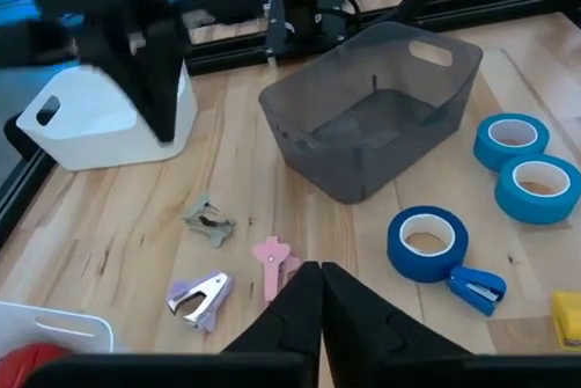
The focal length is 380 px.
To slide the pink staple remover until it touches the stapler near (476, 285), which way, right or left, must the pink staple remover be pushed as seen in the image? right
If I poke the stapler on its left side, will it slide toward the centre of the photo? no
